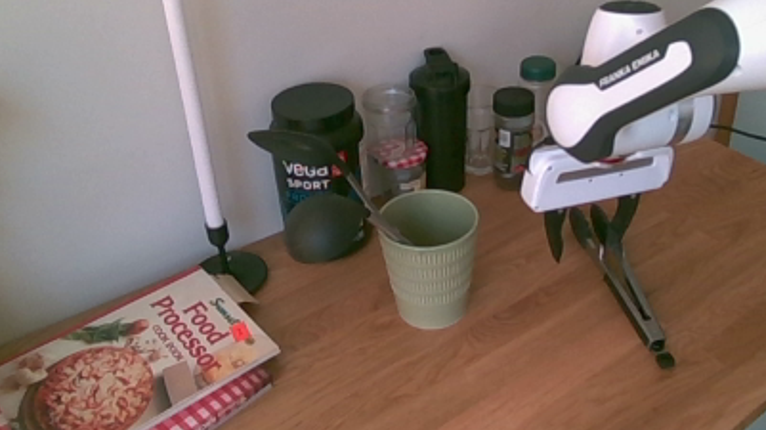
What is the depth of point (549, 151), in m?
0.897
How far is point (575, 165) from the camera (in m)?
0.903
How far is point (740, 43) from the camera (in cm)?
58.4
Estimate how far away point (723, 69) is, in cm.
59.3
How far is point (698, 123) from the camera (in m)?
0.770
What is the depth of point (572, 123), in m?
0.741
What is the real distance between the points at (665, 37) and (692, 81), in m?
0.045
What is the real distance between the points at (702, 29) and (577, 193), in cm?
36.4
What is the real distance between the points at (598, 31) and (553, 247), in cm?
30.6
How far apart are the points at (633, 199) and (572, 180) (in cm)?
11.4
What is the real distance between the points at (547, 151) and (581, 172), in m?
0.055
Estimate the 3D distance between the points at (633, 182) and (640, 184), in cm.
1.3
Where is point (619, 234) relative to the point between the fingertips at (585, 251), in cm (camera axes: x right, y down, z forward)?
4.4, -2.4, -1.1
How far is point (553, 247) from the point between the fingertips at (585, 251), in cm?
5.3
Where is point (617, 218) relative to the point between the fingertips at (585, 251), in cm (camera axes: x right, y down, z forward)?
4.0, -4.5, -1.5
